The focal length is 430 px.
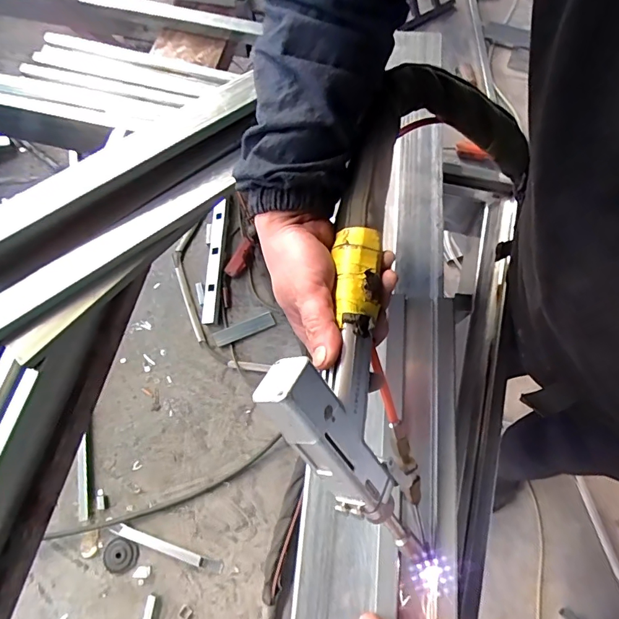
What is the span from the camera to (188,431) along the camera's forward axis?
1308 mm

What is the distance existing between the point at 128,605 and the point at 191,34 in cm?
142.4

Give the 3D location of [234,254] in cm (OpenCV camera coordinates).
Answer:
(-25.4, -18.5, 145.8)

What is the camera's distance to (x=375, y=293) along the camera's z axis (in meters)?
0.350

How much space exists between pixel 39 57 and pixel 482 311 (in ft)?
3.143

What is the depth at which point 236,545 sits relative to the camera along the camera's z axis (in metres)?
1.202

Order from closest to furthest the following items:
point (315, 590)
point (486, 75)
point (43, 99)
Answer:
point (315, 590) < point (43, 99) < point (486, 75)

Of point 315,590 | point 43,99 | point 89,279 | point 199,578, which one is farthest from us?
point 199,578

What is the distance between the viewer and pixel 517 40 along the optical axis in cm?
176.2

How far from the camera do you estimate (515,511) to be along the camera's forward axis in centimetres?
119.8

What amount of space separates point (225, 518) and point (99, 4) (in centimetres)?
134.0

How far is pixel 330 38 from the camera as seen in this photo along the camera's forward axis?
0.339 meters

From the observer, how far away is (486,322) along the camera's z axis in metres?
0.600

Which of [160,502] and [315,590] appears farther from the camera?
[160,502]

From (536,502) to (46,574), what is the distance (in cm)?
136.5

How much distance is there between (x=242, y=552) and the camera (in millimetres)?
1196

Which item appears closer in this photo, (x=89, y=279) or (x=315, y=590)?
(x=315, y=590)

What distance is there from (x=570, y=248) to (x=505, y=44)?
1.892m

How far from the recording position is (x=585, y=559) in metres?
1.162

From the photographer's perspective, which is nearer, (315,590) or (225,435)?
(315,590)

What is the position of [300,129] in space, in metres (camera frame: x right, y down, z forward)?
(-0.007, -0.145, 0.348)

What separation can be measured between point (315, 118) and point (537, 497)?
1.276m

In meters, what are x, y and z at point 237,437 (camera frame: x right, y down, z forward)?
(-0.217, 0.386, 1.298)
